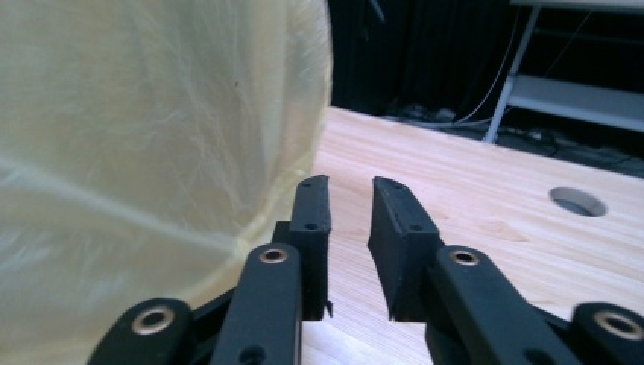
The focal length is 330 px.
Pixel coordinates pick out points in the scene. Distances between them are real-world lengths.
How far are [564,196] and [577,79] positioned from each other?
1.54 m

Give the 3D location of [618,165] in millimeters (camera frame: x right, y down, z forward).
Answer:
(1425, -84, 1568)

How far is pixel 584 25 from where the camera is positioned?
4.527 ft

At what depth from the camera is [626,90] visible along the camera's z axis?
4.634 ft

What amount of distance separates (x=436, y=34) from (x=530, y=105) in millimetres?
629

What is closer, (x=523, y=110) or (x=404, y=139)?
(x=404, y=139)

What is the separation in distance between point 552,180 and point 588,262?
0.13m

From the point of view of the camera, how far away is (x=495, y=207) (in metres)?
0.33

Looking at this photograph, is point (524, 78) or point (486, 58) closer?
point (524, 78)

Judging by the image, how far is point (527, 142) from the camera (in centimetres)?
174.3

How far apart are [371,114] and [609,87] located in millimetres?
1065

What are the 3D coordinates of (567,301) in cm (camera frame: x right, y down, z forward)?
(17.9, 8.7, 23.8)

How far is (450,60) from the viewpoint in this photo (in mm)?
1832

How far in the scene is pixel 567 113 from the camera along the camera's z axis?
151.0cm

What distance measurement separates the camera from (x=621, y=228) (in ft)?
1.00

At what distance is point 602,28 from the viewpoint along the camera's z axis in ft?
4.44

